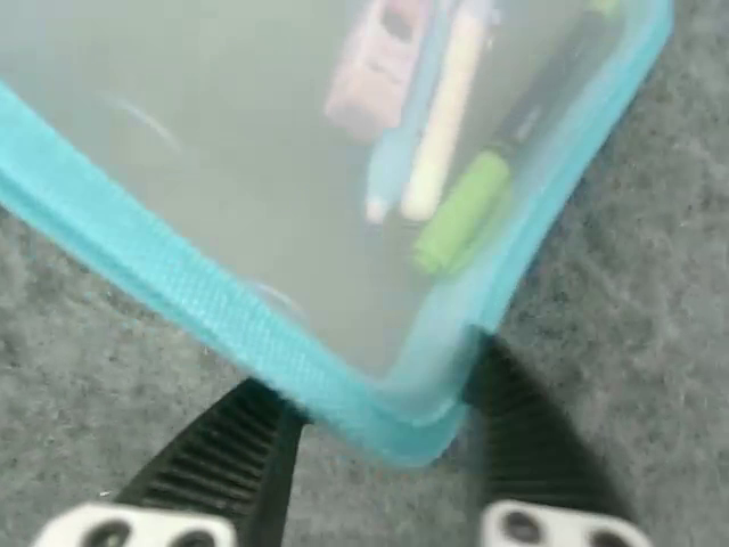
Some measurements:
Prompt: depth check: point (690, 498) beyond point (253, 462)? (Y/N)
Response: Y

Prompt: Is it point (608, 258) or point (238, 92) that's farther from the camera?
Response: point (608, 258)

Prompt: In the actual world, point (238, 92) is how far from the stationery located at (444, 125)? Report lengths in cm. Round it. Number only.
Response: 7

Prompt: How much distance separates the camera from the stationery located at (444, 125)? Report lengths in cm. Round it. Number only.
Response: 17

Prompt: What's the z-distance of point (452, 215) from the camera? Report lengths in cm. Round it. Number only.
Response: 16

